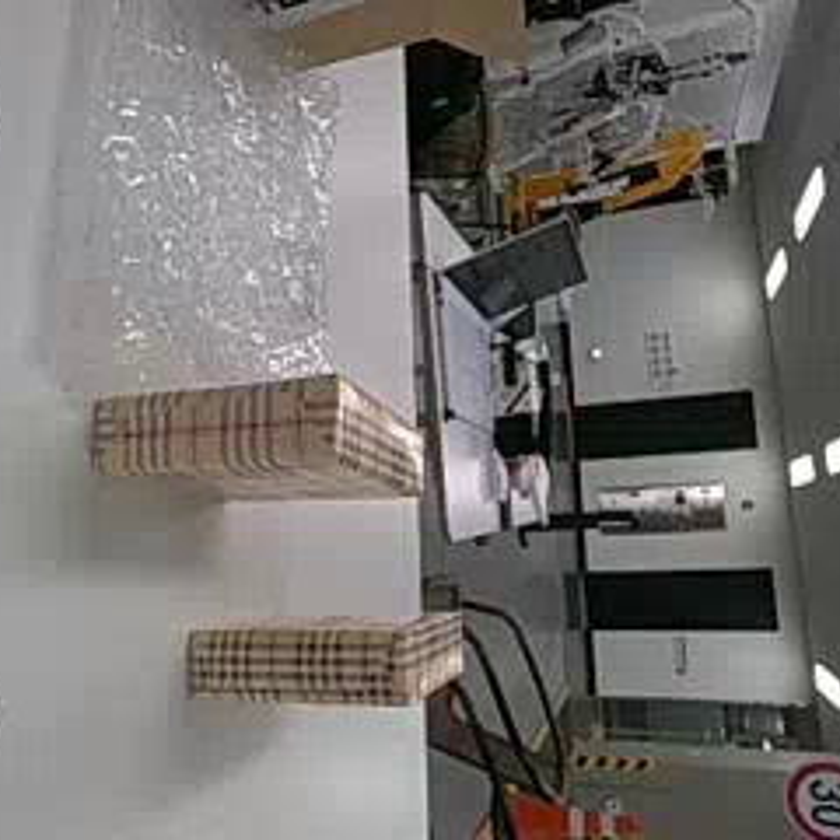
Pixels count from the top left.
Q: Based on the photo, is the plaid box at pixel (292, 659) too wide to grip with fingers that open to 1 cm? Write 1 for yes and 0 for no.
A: 1
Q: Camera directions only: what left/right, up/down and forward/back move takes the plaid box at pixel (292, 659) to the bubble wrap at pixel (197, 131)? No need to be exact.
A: 5 cm to the left, 24 cm up, 4 cm forward.
